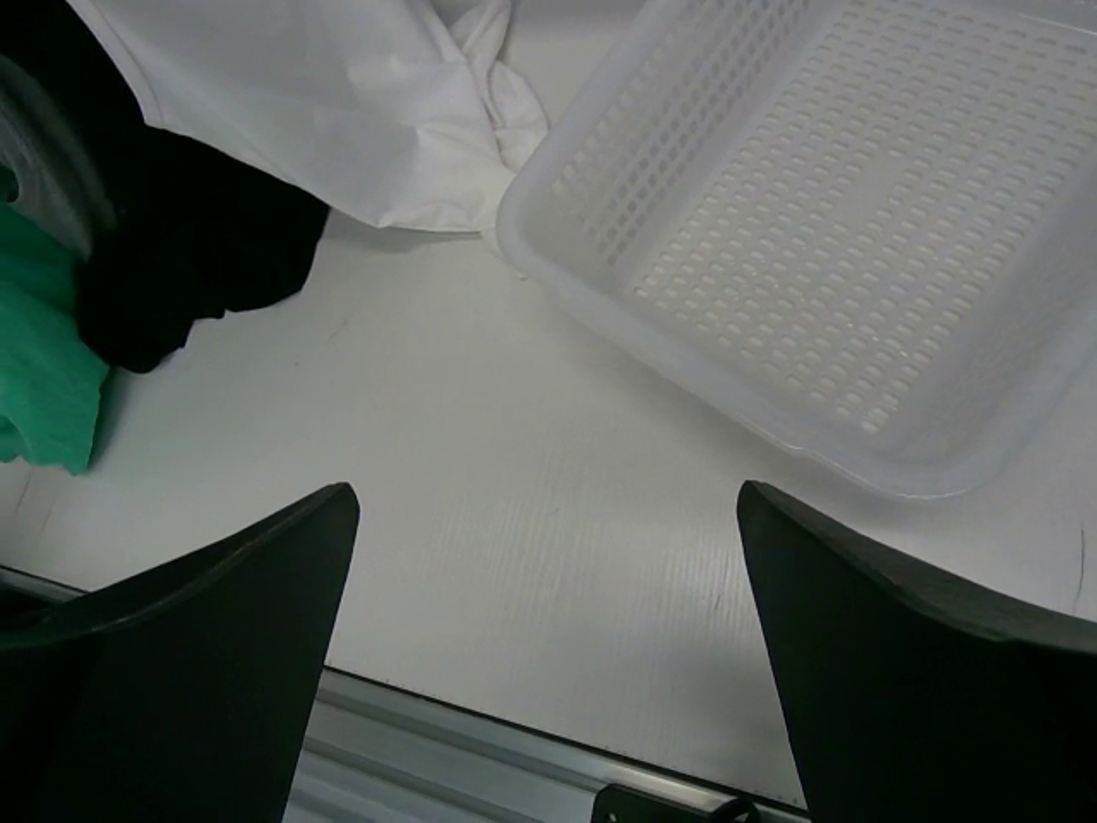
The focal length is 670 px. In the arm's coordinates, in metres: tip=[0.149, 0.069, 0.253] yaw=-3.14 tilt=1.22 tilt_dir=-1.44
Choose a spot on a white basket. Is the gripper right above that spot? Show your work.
White basket: pixel (820, 206)
Going straight down, the gripper lands at: (693, 583)
Gap right in the picture ≈ 0.091 m
Gap up in the picture ≈ 0.221 m
Picture right, in the arm's axes = (cos(yaw), sin(yaw)) = (cos(-3.14), sin(-3.14)) = (-1.000, -0.002)
Picture up, in the arm's axes = (-sin(yaw), cos(yaw)) = (0.002, -1.000)
Move = gap right × picture right + gap up × picture up = 0.091 × (-1.000, -0.002) + 0.221 × (0.002, -1.000) = (-0.091, -0.221) m
Target = tip + move = (0.149, 0.069) + (-0.091, -0.221) = (0.058, -0.152) m
Distance to move = √((-0.091)² + (-0.221)²) = 0.239 m
Lined up (within 0.02 m)? 0.239 ≥ 0.02, so no
